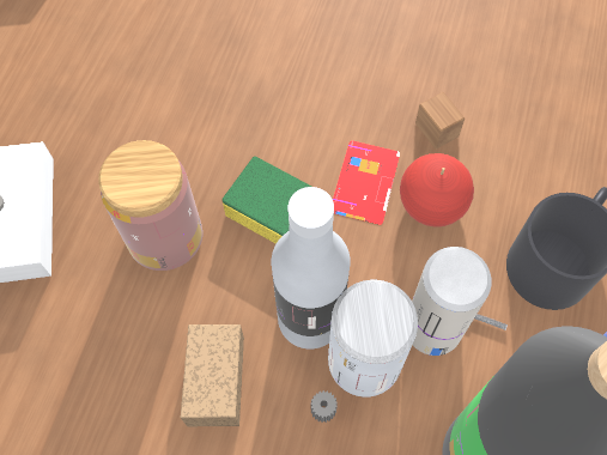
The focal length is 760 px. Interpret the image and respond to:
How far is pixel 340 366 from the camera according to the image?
2.036 ft

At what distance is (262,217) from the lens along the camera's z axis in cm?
71.0

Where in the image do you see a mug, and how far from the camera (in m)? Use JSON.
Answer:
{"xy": [566, 247], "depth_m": 0.728}

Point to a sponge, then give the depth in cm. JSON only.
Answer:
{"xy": [262, 199], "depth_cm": 71.8}

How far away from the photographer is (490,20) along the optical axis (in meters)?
0.849

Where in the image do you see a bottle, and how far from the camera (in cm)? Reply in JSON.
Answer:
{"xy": [552, 419], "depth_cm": 41.1}

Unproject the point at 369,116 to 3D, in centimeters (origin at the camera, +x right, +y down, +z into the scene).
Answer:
(7.0, -11.7, 79.6)

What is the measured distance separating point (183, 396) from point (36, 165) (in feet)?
0.877

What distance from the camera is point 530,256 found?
25.71 inches

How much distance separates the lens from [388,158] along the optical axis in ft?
2.540

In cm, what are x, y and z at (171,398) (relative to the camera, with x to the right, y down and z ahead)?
(-11.4, 14.7, 67.8)

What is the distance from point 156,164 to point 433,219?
0.845 feet

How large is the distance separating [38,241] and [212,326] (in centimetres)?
18.0

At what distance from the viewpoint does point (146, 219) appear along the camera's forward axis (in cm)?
62.5

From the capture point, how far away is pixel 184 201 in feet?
2.105

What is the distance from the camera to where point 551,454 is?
0.421 meters
